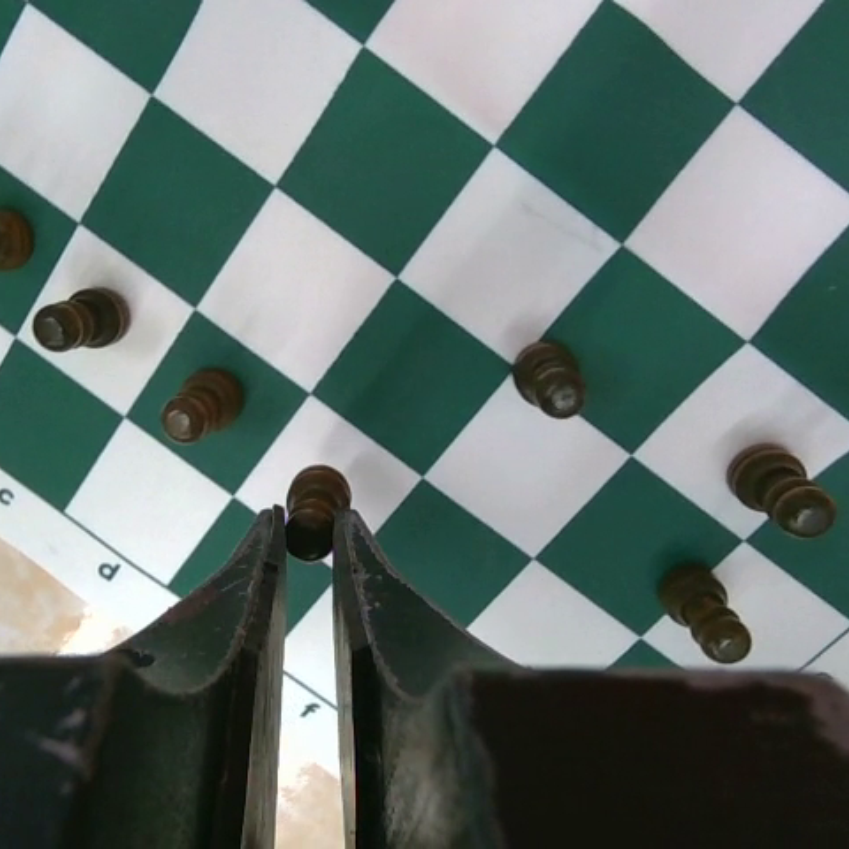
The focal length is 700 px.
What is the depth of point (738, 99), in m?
0.149
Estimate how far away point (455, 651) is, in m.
0.077
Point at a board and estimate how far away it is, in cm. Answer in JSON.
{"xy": [340, 202], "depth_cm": 16.7}
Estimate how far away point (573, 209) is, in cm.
15.8
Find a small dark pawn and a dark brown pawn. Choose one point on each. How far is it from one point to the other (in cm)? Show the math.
Small dark pawn: at (545, 370), depth ≈ 15.0 cm
Dark brown pawn: at (768, 478), depth ≈ 15.8 cm
Offset across the image ≈ 6.0 cm
Depth offset = 15.8 - 15.0 = 0.8 cm
Straight-line distance = √(offset across the image² + depth offset²) = √(6.0² + 0.8²) = 6.1 cm
